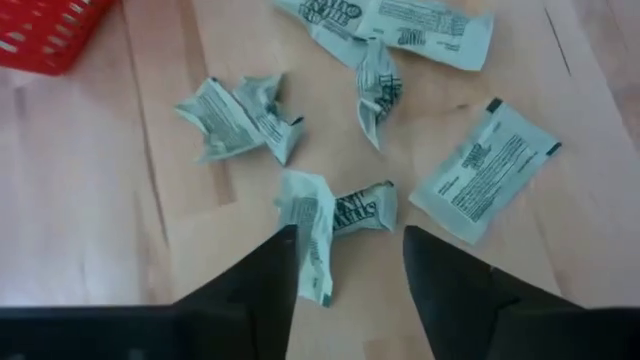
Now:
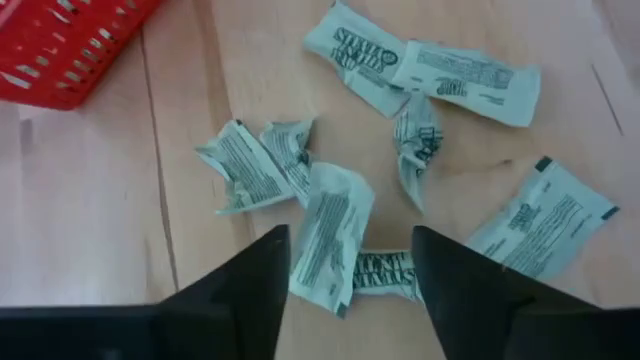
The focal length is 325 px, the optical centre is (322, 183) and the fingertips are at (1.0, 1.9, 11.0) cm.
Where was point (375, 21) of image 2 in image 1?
out of view
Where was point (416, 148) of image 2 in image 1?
[376, 95]
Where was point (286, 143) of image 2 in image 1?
[256, 95]
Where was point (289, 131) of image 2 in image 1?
[260, 85]
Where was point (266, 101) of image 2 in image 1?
[239, 58]
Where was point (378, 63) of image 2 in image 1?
[342, 17]
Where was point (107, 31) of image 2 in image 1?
out of view
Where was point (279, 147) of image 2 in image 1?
[250, 99]
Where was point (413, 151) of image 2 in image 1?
[373, 98]
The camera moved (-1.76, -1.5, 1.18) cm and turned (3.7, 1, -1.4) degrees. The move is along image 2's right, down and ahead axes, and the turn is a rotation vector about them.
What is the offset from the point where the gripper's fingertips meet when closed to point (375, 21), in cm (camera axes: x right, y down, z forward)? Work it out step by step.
Same point in image 1: out of view, so can't triangulate
Estimated depth: about 16.1 cm
Right of the camera = (x - centre x) * depth / focal length = (375 - 322) * 16.1 / 325 = 2.6 cm
Down from the camera = (y - centre y) * depth / focal length = (21 - 183) * 16.1 / 325 = -8.0 cm
From the fingertips = (right, down, depth) - fingertips = (2.6, -8.0, 16.1) - (1.0, 1.9, 11.0) = (1.6, -9.9, 5.1) cm
Would the fingertips close on that exact spot? no
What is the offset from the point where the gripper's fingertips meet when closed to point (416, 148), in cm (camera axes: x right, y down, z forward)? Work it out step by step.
Same point in image 1: (376, 95)
Lens distortion: small
Corrected for the turn = (376, 95) rotated by (-3.7, -1, 1.4) degrees = (371, 119)
Shift in x = 371 - 416 = -45 px
Pixels from centre = 371 - 322 = 49 px
Depth = (focal length * move right - pixels from centre * move ahead) / shift = (325 * (-1.76) - 49 * 1.18) / (-45) = (-572 - 57.82) / (-45) = -629.82 / (-45) = 14.0 cm
Right of the camera = (x - centre x) * depth / focal length = (416 - 322) * 14.0 / 325 = 4.0 cm
Down from the camera = (y - centre y) * depth / focal length = (148 - 183) * 14.0 / 325 = -1.5 cm
From the fingertips = (right, down, depth) - fingertips = (4.0, -1.5, 14.0) - (1.0, 1.9, 11.0) = (3.0, -3.4, 3.0) cm
Would the fingertips close on that exact spot? no
